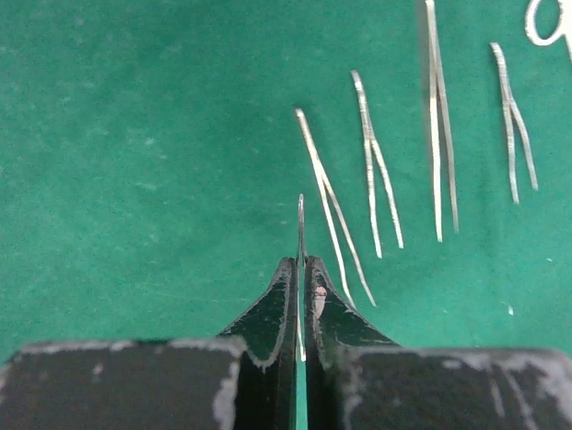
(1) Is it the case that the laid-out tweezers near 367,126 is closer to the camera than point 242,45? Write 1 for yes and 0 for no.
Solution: 0
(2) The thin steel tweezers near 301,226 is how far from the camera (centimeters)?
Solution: ~19.8 cm.
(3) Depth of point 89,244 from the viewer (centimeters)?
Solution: ~17.2 cm.
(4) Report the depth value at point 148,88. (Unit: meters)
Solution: ~0.156 m.
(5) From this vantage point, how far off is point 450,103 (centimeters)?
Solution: ~20.0 cm.
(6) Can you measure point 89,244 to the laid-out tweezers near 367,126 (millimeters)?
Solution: ~135 mm.
